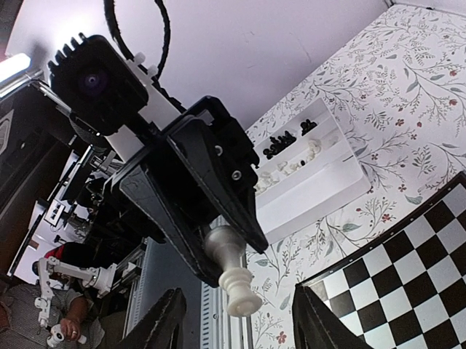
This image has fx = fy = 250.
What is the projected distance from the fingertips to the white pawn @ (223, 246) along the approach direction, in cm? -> Around 1.5 centimeters.
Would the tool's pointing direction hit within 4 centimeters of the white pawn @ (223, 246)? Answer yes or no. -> Yes.
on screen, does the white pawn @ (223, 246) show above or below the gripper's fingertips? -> Above.
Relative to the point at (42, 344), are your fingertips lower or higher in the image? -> Higher.
